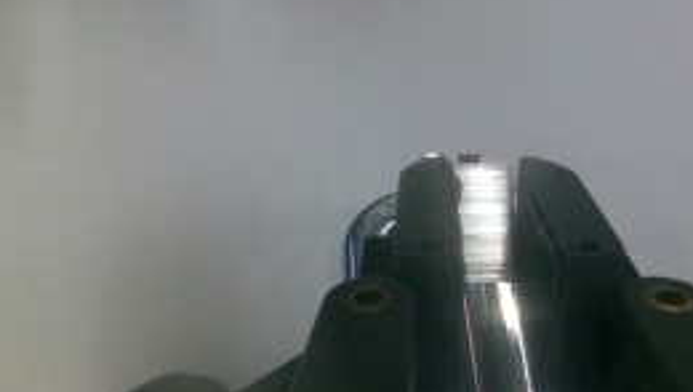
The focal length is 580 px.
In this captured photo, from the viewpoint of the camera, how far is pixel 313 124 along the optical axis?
0.193 meters

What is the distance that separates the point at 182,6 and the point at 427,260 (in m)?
0.184

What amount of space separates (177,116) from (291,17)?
2.19 inches

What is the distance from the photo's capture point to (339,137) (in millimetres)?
189

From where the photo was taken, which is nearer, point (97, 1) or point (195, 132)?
point (195, 132)

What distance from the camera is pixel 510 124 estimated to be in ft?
0.601

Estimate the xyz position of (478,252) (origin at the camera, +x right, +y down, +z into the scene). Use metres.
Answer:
(0.023, 0.009, 0.097)

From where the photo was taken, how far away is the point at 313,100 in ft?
0.649

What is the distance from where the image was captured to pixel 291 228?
17.6cm

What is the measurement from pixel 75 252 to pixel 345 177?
8.1cm

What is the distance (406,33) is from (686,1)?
107mm

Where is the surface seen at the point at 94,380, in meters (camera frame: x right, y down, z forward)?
(-0.064, 0.048, 0.163)

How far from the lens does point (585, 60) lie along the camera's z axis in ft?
0.629

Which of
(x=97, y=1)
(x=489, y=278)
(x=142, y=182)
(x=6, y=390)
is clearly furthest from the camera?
(x=97, y=1)

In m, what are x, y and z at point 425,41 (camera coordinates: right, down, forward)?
(0.029, -0.056, 0.204)

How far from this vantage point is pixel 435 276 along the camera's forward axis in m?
0.077

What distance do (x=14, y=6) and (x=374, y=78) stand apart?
0.469 feet

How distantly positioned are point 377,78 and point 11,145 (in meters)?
0.120

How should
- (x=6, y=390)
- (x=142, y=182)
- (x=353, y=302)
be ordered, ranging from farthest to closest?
(x=142, y=182) → (x=6, y=390) → (x=353, y=302)

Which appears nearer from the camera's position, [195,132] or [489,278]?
[489,278]

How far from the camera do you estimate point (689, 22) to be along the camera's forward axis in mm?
194

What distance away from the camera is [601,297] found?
0.072 m

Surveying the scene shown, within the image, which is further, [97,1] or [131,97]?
[97,1]
